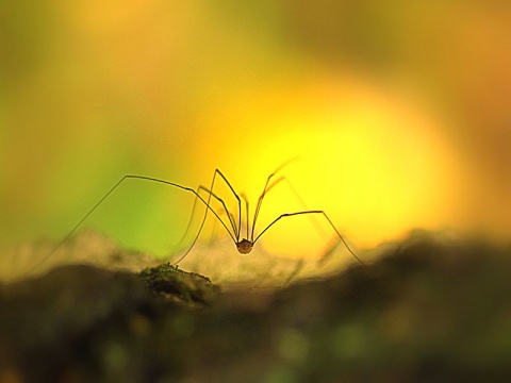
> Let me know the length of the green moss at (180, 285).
1.9 centimeters
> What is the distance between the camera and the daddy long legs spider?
25.7 centimeters
